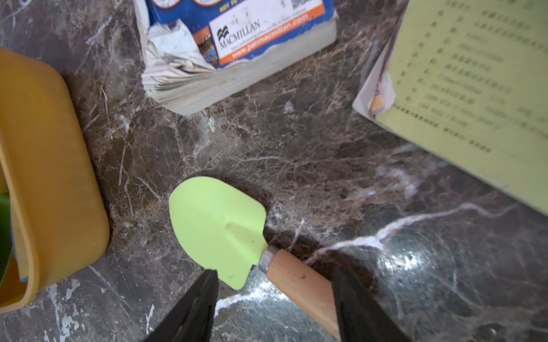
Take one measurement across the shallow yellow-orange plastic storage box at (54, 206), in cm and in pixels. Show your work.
True size: about 20.6 cm
Edge pixels: (54, 70), (54, 283)
Size in pixels = 283 - 70 = 213 px
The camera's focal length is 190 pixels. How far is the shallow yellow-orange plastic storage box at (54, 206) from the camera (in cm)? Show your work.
Depth = focal length * true size / size in pixels = 190 * 20.6 / 213 = 18.4 cm
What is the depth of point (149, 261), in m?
0.203
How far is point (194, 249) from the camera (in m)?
0.168
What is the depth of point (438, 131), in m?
0.108
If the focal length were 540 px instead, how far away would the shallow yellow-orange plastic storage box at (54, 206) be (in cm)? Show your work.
Depth = focal length * true size / size in pixels = 540 * 20.6 / 213 = 52.2 cm
